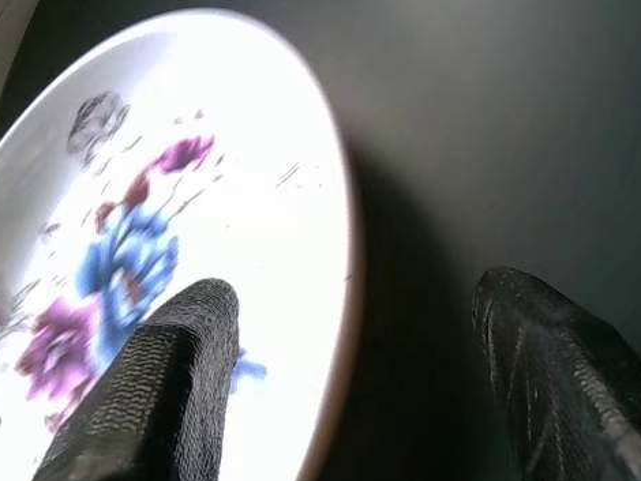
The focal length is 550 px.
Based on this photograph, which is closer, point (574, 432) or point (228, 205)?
point (574, 432)

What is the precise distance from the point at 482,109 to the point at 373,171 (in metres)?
0.035

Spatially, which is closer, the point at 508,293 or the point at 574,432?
the point at 574,432

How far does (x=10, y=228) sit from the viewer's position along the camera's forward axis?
23.7cm

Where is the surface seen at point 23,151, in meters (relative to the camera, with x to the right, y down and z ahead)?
(-0.126, -0.038, 0.232)

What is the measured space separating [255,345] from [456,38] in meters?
0.109

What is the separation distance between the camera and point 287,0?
215 mm

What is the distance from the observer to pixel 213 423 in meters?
0.080

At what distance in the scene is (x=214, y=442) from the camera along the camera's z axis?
3.16 inches

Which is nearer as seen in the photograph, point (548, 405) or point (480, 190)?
point (548, 405)

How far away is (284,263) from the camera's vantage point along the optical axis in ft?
0.528

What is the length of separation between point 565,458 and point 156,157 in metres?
0.182

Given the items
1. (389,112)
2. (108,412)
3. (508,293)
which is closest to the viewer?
(108,412)

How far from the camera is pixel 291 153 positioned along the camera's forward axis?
0.172 metres

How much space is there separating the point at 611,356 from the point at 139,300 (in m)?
0.158

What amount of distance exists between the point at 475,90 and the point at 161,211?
11.6 centimetres

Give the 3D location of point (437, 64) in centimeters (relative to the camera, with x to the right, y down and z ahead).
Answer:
(3.5, -5.3, 16.9)

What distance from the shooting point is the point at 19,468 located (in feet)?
0.634

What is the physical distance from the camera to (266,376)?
14.8cm

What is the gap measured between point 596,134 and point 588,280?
0.037 metres

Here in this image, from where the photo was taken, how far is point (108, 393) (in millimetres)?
65

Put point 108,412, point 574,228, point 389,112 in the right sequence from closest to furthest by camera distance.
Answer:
point 108,412, point 574,228, point 389,112

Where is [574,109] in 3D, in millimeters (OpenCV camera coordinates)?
(64, -33, 141)
